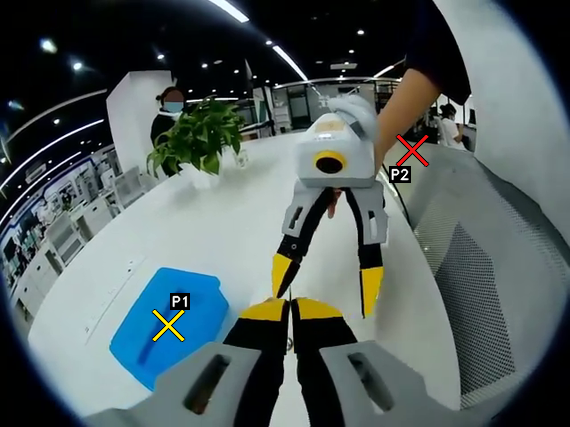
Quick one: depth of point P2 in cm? 357.2cm
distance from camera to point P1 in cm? 19.4cm
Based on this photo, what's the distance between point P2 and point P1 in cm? 487.8cm
